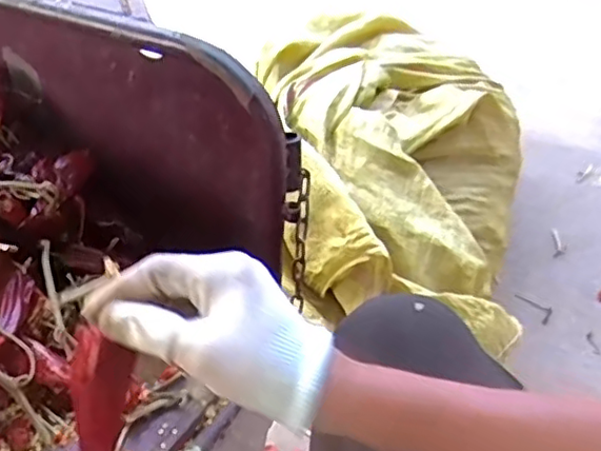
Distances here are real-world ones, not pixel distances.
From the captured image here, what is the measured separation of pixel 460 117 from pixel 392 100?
14.6cm

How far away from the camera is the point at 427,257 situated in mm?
956

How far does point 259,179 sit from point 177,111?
8.5cm

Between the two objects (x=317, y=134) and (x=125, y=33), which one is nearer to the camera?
(x=125, y=33)

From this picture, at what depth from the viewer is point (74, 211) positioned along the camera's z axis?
1.838 feet

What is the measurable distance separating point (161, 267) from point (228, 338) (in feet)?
0.176

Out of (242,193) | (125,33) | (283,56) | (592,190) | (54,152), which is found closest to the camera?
(125,33)

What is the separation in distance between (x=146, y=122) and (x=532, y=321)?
833 mm

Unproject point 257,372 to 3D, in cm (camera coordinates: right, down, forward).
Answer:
(-2.2, 7.5, 32.7)

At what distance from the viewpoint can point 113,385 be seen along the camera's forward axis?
350 millimetres

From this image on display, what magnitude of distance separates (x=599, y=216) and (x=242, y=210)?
1.053 meters

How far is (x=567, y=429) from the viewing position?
0.349 m

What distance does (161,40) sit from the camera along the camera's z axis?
441mm

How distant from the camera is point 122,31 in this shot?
1.484ft

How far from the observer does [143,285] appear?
34.2 cm

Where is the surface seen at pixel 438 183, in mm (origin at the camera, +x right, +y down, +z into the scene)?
(214, -65, 1049)

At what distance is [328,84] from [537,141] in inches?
26.51

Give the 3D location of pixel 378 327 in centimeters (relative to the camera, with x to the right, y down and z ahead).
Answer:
(5.4, 7.2, 46.1)

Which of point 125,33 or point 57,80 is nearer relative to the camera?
point 125,33

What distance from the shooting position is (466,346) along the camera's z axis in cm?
47.0

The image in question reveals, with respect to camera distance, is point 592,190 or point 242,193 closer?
point 242,193

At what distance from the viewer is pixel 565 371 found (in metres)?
1.065

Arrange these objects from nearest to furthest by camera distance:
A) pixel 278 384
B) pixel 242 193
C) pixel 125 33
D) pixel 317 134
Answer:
1. pixel 278 384
2. pixel 125 33
3. pixel 242 193
4. pixel 317 134
